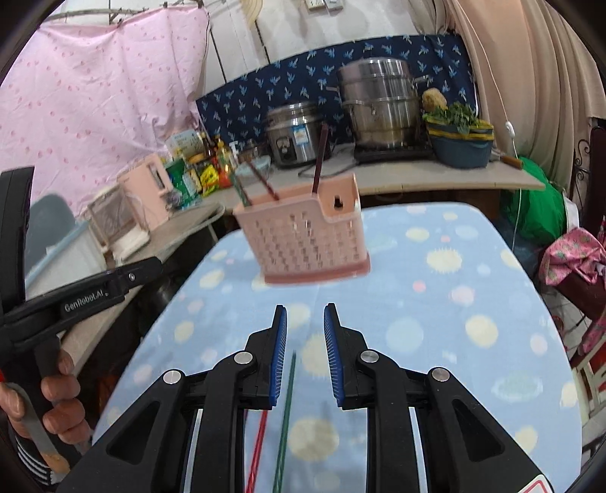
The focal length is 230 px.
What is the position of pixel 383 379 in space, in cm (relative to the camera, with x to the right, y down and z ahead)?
(2.5, 3.9, 6.4)

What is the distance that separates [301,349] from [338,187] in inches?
9.52

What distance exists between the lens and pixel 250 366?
0.07 meters

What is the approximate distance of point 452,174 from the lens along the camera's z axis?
551mm

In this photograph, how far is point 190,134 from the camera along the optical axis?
1077 mm

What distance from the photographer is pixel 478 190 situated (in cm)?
55.7

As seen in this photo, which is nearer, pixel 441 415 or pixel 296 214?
pixel 441 415

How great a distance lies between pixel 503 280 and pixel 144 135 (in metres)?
1.30

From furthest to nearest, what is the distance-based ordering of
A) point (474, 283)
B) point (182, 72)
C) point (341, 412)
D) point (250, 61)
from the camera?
point (250, 61)
point (182, 72)
point (474, 283)
point (341, 412)

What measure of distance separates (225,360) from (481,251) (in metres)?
0.42

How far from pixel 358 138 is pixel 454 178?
1.238ft

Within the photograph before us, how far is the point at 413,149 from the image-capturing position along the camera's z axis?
66.7 centimetres

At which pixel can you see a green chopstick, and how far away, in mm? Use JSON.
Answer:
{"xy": [287, 410], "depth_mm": 219}

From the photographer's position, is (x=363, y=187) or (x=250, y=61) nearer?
(x=363, y=187)

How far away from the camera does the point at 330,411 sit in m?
0.21

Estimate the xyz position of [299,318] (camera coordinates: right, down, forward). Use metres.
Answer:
(-0.007, 0.091, 0.330)

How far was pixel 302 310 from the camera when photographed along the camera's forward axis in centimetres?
34.1

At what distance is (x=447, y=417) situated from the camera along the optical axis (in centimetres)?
4.5
